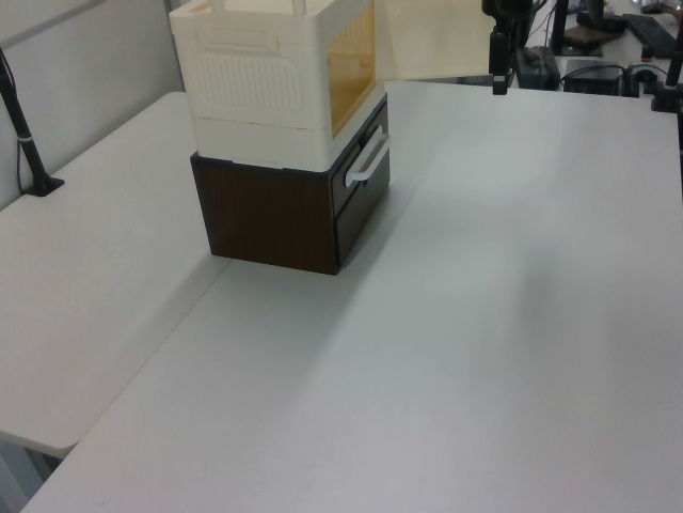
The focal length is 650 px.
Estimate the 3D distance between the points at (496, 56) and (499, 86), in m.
0.060
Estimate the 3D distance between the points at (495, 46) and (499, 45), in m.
0.006
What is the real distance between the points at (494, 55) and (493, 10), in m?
0.064
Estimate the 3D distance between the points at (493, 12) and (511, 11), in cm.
2.6
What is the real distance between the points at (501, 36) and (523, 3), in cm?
5.9
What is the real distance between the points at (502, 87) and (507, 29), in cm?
8.6
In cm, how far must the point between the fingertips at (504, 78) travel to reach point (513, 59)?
4.6
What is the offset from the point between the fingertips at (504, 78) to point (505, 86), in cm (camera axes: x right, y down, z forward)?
-0.9, 2.4, -4.4
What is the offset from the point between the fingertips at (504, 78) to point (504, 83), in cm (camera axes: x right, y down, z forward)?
-1.1, 2.1, -4.6
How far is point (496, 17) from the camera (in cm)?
96.1
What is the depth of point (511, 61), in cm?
108.0
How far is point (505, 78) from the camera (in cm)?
100.6
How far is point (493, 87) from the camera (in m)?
1.021
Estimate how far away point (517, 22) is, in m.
1.001
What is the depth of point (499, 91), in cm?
101.7
